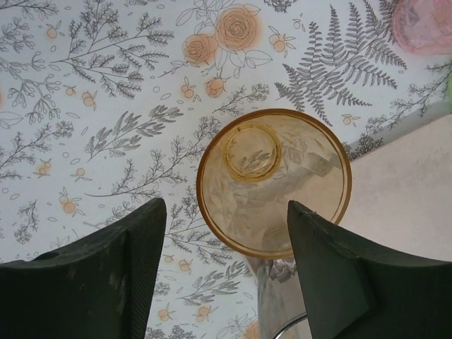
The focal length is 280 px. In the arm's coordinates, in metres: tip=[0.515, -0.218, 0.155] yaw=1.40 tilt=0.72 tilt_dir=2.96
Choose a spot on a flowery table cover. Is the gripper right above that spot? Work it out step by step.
Flowery table cover: at (118, 90)
Spot straight below the gripper: (226, 168)
Error right in the picture ≈ -0.106 m
Error up in the picture ≈ 0.079 m
Picture right, in the arm's axes = (cos(yaw), sin(yaw)) = (cos(1.40), sin(1.40)) = (0.170, 0.985)
Picture up, in the arm's axes = (-sin(yaw), cos(yaw)) = (-0.985, 0.170)
Move = error right × picture right + error up × picture up = -0.106 × (0.170, 0.985) + 0.079 × (-0.985, 0.170) = (-0.096, -0.091) m
New position = tip + move = (0.515, -0.218) + (-0.096, -0.091) = (0.419, -0.309) m
Length of the move = √((-0.096)² + (-0.091)²) = 0.132 m
Lined up (within 0.02 m)? 0.132 ≥ 0.02, so no
